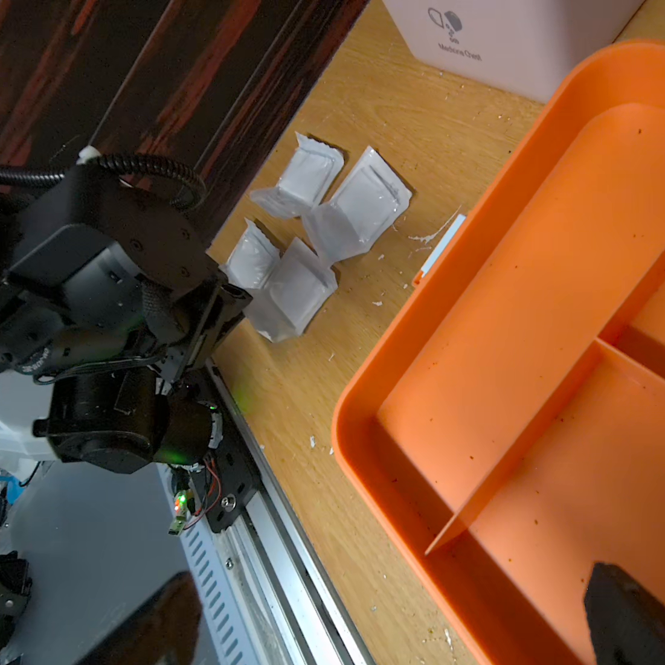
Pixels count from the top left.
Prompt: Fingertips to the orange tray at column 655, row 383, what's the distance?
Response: 114 millimeters

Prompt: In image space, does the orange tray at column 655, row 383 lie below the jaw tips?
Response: no

